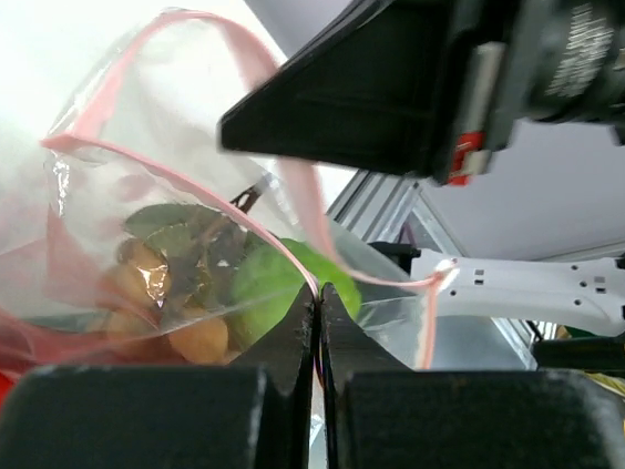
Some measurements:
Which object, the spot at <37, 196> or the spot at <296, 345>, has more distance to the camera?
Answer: The spot at <37, 196>, I'd say.
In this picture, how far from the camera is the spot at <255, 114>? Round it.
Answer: About 15 cm from the camera.
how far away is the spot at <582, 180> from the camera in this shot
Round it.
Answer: Maybe 60 cm.
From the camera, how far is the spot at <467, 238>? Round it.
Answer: I'd estimate 77 cm.
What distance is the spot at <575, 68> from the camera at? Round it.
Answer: That's 15 cm.
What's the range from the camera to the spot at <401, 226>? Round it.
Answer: About 69 cm.
